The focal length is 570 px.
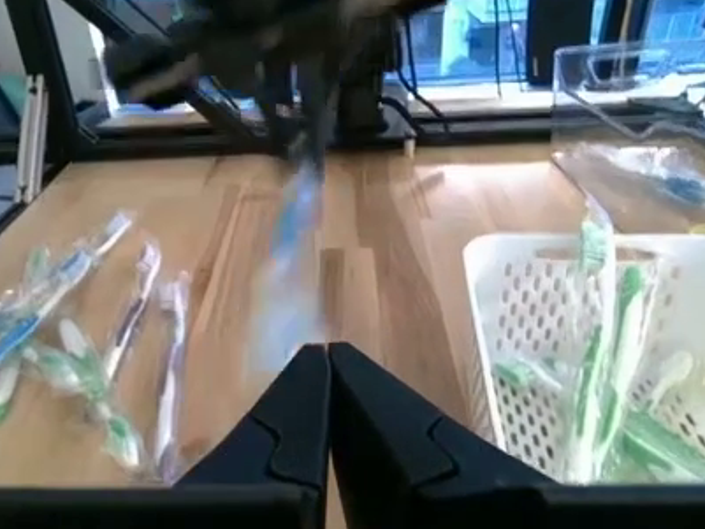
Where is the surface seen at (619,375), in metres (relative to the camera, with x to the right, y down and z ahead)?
(0.120, 0.050, 0.275)

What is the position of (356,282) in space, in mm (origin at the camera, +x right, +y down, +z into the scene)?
(1, 14, 447)

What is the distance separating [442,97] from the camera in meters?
0.784

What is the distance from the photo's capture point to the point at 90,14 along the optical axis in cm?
58.6

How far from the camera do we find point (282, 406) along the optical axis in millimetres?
75

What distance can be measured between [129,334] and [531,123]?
51.5 centimetres

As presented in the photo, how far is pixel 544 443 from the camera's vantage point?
310 millimetres

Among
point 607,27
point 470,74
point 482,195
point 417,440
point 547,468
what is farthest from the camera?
point 470,74

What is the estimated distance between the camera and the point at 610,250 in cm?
31.0

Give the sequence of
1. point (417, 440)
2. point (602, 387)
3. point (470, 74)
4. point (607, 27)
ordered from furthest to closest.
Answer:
point (470, 74) → point (607, 27) → point (602, 387) → point (417, 440)

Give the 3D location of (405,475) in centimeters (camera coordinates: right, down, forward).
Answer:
(0.5, 2.2, 6.1)

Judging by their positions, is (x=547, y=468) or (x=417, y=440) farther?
(x=547, y=468)

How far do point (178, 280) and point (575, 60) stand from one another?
0.460 m

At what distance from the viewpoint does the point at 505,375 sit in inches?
13.59

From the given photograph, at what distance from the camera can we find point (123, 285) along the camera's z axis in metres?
0.438

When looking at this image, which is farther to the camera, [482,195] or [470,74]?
[470,74]

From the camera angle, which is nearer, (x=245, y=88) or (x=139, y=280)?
(x=245, y=88)

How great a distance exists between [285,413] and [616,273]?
290mm

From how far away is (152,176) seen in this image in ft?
2.048

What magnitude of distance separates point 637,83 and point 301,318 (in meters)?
0.555

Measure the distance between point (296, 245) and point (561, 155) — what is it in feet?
1.030

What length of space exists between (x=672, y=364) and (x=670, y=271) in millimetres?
54

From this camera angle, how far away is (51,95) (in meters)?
0.621
